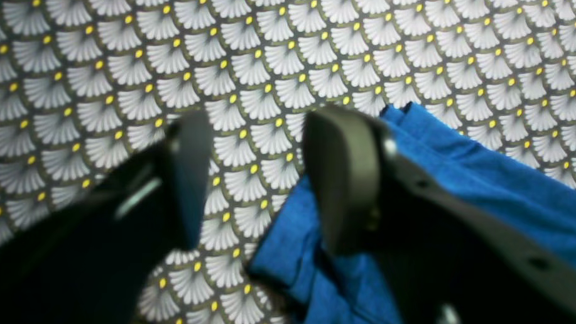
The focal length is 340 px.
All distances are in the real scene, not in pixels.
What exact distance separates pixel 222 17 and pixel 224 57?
1.26 inches

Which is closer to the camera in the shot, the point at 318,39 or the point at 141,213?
the point at 141,213

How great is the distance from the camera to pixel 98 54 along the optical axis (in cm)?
23.9

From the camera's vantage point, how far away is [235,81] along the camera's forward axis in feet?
0.836

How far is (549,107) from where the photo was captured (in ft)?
0.990

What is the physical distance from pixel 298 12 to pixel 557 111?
0.238m

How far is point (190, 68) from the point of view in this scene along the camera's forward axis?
0.249 meters

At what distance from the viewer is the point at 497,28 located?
0.977 feet

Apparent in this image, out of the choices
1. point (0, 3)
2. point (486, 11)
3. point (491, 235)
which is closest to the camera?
point (491, 235)

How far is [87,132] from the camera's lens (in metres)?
0.233

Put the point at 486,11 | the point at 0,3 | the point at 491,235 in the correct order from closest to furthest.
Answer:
the point at 491,235 < the point at 0,3 < the point at 486,11

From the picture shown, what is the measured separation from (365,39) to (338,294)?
196 mm

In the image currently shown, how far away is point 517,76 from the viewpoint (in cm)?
29.6

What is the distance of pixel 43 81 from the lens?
230mm

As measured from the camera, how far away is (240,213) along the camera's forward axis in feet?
0.824

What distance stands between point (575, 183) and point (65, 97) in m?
0.412

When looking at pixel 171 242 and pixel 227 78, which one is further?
pixel 227 78

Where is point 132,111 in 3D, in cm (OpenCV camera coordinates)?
(-11.3, -3.7, 24.0)

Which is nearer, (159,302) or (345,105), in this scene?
(159,302)

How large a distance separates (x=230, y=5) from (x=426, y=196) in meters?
0.235

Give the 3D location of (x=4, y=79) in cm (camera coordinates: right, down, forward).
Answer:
(-19.9, -5.8, 22.4)

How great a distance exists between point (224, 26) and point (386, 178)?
21.4cm

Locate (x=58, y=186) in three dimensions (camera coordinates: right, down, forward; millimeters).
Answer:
(-159, 17, 227)
